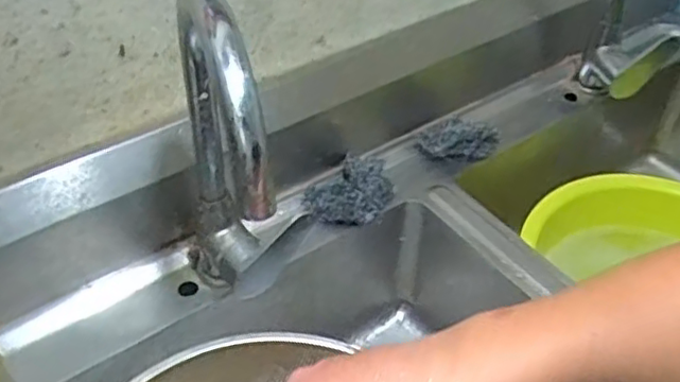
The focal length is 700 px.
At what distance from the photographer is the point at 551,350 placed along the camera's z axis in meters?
0.340

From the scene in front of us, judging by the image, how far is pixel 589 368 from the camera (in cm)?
34.2

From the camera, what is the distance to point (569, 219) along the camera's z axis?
97.7 cm

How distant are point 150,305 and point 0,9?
303 millimetres

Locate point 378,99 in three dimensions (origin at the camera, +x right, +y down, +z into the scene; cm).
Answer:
(4.3, -10.3, 78.3)

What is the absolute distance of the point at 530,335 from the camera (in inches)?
13.71

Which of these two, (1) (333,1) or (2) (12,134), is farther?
(1) (333,1)

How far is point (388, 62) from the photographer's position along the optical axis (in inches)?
31.94

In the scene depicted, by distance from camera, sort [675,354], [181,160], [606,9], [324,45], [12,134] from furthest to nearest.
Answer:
[606,9] > [324,45] > [181,160] > [12,134] > [675,354]

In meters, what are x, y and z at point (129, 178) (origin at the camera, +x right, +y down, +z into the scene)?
(-0.194, -0.011, 0.648)

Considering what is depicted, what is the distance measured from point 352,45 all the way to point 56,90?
318 mm

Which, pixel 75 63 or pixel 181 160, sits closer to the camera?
pixel 75 63

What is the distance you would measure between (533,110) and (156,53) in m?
0.521

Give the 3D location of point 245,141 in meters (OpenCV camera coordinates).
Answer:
(-0.054, -0.028, 0.403)

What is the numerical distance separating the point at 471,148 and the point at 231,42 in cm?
48.3

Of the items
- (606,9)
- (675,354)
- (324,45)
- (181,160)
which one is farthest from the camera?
(606,9)

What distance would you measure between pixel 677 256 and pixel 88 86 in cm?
48.9

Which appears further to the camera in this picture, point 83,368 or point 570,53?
point 570,53

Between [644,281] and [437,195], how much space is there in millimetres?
446

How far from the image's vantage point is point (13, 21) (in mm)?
544

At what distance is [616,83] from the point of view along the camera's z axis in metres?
0.897

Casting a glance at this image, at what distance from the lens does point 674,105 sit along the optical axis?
110.4 centimetres

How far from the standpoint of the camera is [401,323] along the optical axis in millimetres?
913
